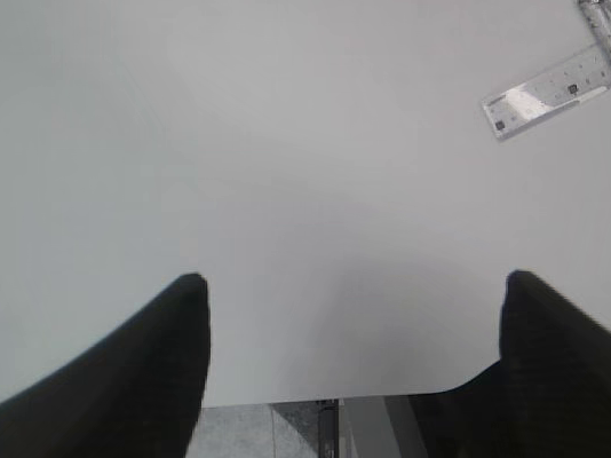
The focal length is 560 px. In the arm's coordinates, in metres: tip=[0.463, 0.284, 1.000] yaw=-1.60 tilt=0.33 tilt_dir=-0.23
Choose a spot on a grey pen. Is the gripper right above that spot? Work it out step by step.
Grey pen: pixel (610, 33)
Spot straight below the gripper: (324, 198)
Error right in the picture ≈ 0.176 m
Error up in the picture ≈ 0.104 m
Picture right, in the arm's axes = (cos(yaw), sin(yaw)) = (cos(-1.60), sin(-1.60)) = (-0.029, -1.000)
Picture up, in the arm's axes = (-sin(yaw), cos(yaw)) = (1.000, -0.029)
Move = error right · picture right + error up · picture up = 0.176 · (-0.029, -1.000) + 0.104 · (1.000, -0.029) = (0.099, -0.179) m
New position = tip + move = (0.463, 0.284) + (0.099, -0.179) = (0.562, 0.105) m
Distance to move = √(0.099² + (-0.179)²) = 0.205 m
Lined up (within 0.02 m)? 0.205 ≥ 0.02, so no
